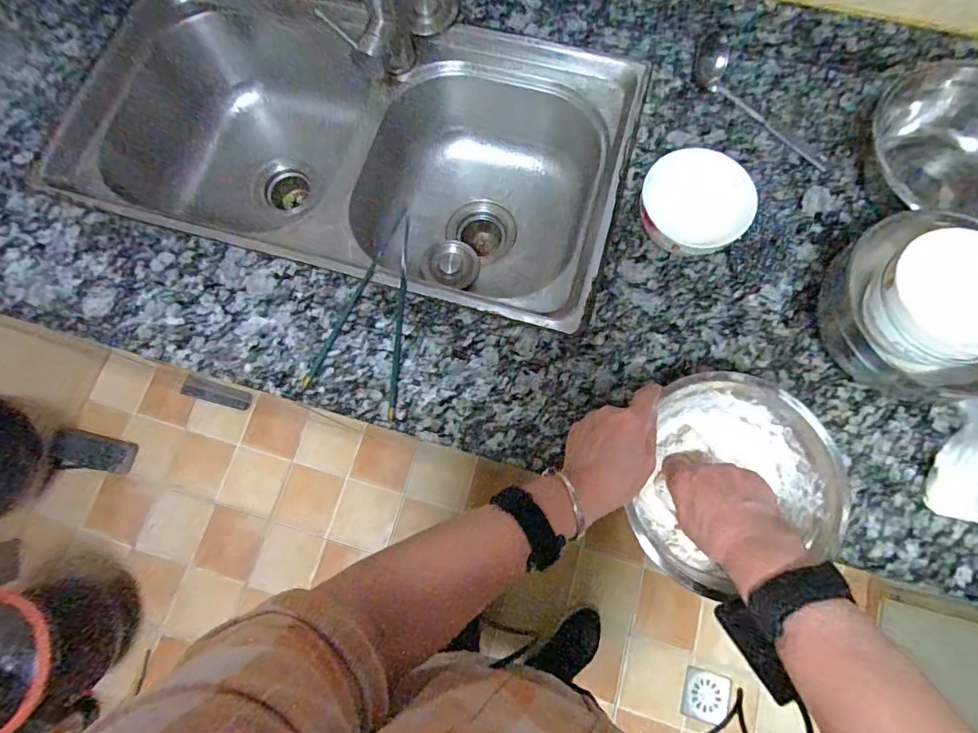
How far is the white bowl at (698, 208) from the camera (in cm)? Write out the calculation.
Edge pixels: (639, 201), (758, 201)
Actual size ≈ 13.1 cm
Size in pixels = 758 − 639 = 119 px
Focal length ≈ 490 px
Distance = focal length × actual size / size in pixels = 490 × 13.1 / 119 = 53.9 cm
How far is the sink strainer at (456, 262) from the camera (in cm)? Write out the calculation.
Edge pixels: (425, 264), (480, 264)
Actual size ≈ 8.5 cm
Size in pixels = 480 − 425 = 55 px
Distance = focal length × actual size / size in pixels = 490 × 8.5 / 55 = 75.7 cm
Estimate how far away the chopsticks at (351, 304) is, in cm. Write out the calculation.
Edge pixels: (406, 213), (389, 420)
Actual size ≈ 23.8 cm
Size in pixels = √((406 − 389)² + (420 − 213)²) = 208 px
Distance = focal length × actual size / size in pixels = 490 × 23.8 / 208 = 56.1 cm
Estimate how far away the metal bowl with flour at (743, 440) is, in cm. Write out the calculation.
Edge pixels: (720, 371), (720, 601)
Actual size ≈ 22.2 cm
Size in pixels = 601 − 371 = 230 px
Distance = focal length × actual size / size in pixels = 490 × 22.2 / 230 = 47.3 cm
